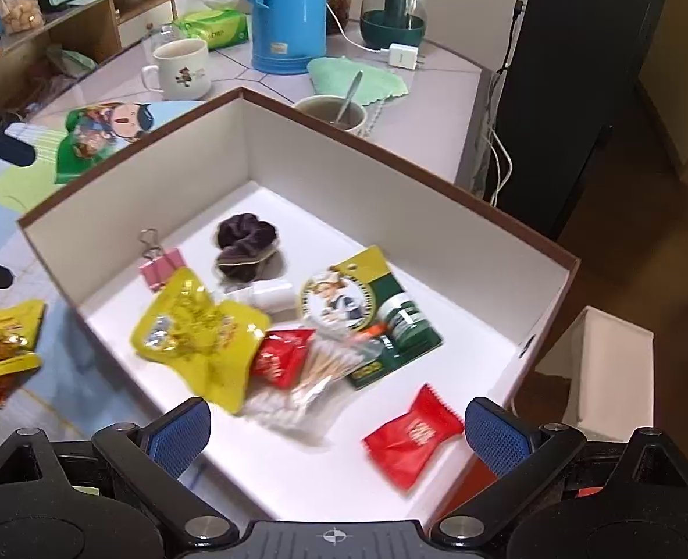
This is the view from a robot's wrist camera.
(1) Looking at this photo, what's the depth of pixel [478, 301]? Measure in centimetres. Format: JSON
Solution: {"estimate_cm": 35.6}
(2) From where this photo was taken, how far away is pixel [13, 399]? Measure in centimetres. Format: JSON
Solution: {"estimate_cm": 28.9}
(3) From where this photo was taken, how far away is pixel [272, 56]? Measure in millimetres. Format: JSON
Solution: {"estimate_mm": 634}
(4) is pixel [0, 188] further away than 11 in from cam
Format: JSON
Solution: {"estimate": true}
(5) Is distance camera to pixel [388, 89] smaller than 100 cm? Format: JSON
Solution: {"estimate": true}
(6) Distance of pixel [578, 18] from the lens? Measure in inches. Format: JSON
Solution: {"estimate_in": 27.2}
